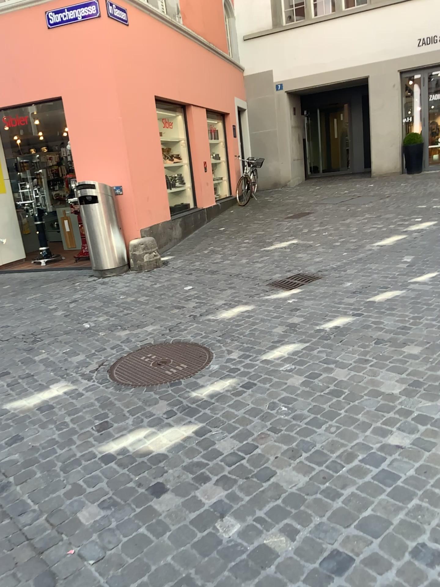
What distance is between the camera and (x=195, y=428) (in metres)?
2.59

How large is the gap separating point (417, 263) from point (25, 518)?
4.21m

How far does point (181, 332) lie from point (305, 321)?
3.38 feet

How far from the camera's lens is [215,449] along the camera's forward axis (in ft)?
7.80

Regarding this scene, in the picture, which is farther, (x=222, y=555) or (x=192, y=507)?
(x=192, y=507)

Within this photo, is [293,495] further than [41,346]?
No

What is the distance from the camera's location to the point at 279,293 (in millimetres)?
4781

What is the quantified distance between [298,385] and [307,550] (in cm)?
124

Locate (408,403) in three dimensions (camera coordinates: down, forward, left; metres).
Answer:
(0.57, 2.50, -0.96)

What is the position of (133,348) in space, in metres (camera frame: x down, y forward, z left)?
(0.45, 3.87, 0.70)

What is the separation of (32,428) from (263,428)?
136 centimetres

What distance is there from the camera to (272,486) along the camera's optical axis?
2049mm

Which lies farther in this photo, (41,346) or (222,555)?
(41,346)

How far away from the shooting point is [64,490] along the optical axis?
223 cm

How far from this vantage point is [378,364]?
2.97 m

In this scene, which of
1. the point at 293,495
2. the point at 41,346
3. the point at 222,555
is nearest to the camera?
the point at 222,555

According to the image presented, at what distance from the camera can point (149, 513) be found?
2.00 meters

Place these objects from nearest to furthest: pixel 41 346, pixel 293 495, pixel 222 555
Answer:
1. pixel 222 555
2. pixel 293 495
3. pixel 41 346

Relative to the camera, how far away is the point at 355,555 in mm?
1648

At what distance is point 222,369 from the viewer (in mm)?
3266

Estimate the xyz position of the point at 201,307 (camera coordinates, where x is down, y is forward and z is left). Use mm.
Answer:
(150, 4730, 186)

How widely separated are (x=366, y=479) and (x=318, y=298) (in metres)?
2.58

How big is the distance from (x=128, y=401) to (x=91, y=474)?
71 cm
